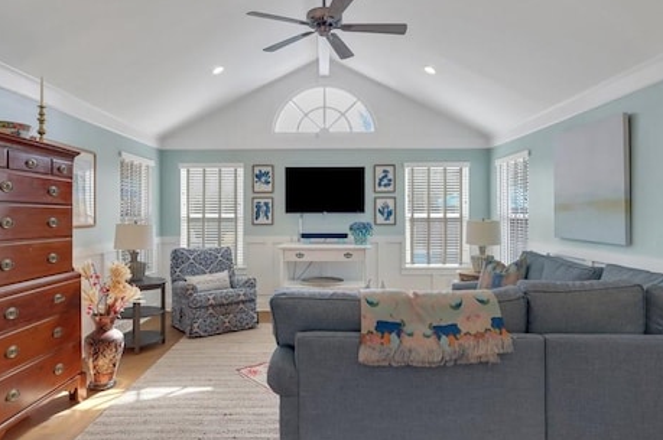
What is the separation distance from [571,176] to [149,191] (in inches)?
193

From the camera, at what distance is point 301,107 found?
21.0 ft

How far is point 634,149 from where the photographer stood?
337 centimetres

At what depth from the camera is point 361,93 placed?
628 centimetres

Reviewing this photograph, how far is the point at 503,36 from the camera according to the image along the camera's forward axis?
359 centimetres

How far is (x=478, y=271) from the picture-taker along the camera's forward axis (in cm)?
520

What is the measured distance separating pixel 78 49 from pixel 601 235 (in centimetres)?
431

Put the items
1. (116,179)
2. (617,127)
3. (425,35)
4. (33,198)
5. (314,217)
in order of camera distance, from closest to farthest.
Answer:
(33,198) < (617,127) < (425,35) < (116,179) < (314,217)

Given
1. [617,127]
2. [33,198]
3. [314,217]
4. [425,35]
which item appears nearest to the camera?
[33,198]

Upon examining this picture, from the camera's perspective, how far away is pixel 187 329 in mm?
4867

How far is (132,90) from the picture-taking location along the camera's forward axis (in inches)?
173

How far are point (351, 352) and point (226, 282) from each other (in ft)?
11.0

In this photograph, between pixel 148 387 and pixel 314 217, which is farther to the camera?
pixel 314 217

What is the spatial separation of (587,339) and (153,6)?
11.2 feet

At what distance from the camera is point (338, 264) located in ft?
20.9

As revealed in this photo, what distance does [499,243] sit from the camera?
517 cm

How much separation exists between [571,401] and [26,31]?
3771mm

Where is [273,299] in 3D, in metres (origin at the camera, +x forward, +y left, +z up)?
(2.27, 0.29, -0.39)

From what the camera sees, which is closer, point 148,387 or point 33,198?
point 33,198

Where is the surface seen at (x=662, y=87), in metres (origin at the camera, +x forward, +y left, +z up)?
(3.07, -2.20, 0.89)

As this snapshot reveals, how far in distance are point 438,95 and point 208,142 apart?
3.14 meters

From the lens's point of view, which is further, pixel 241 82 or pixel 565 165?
pixel 241 82

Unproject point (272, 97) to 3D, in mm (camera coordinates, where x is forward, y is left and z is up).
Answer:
(6287, 830, 1717)
